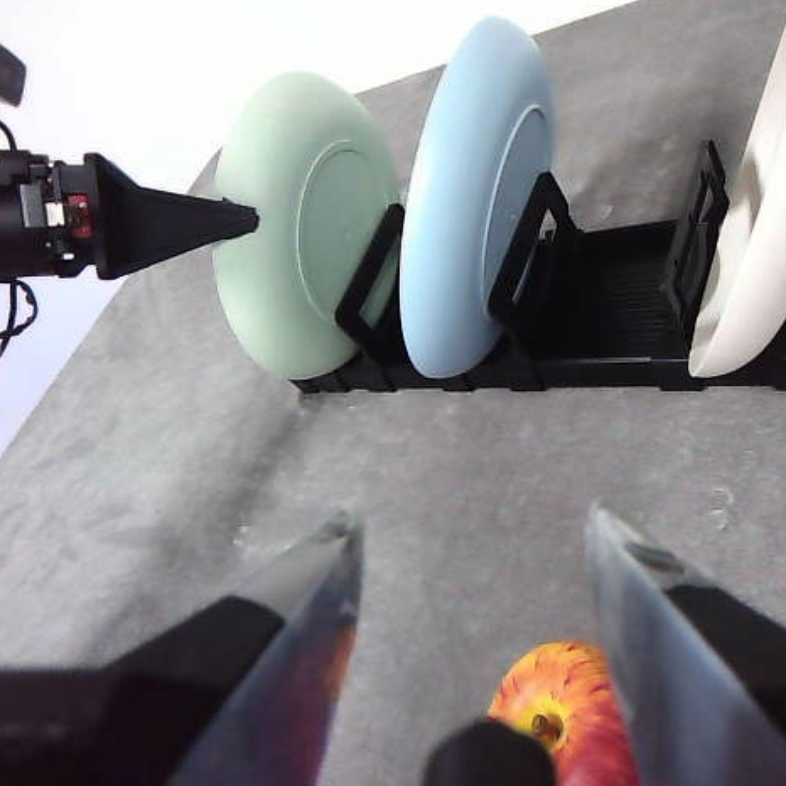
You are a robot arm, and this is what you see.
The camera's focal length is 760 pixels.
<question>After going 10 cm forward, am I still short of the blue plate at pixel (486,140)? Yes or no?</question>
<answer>yes</answer>
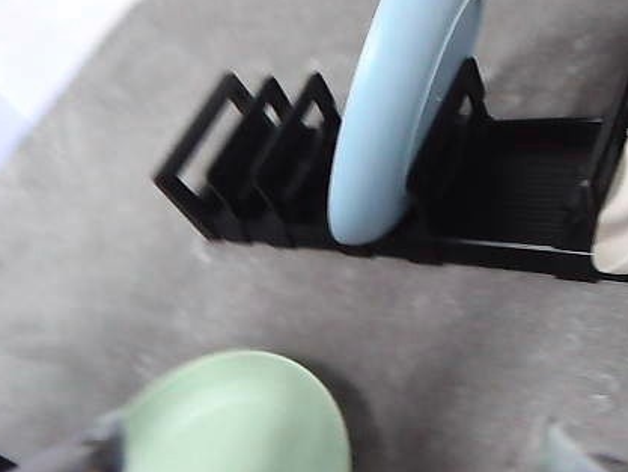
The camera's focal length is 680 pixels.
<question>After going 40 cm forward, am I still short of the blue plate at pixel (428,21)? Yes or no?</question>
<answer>no</answer>
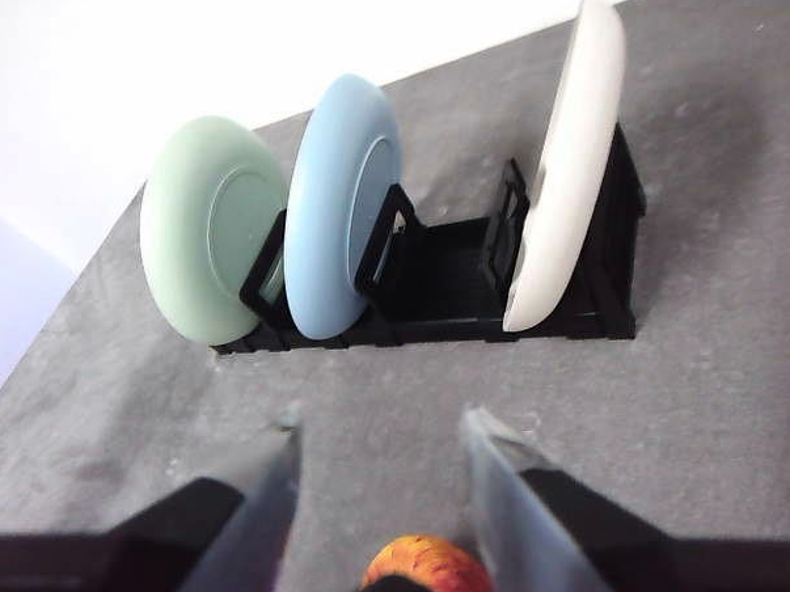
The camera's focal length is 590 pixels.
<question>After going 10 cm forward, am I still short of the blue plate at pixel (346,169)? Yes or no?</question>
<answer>yes</answer>
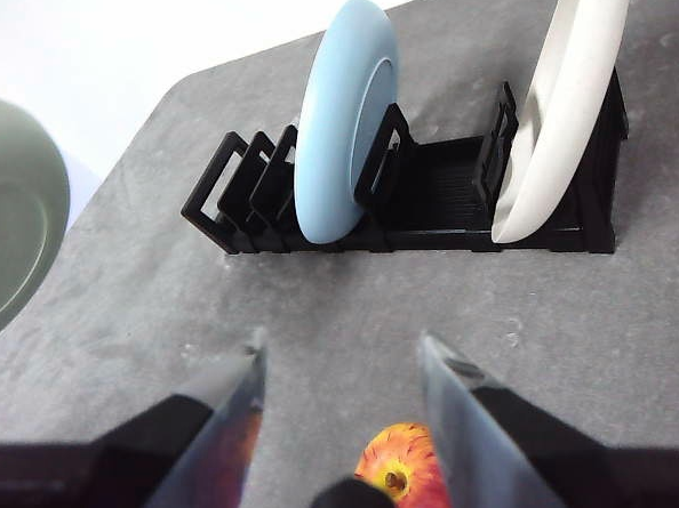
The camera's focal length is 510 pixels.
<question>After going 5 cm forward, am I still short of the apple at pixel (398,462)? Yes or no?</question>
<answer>yes</answer>
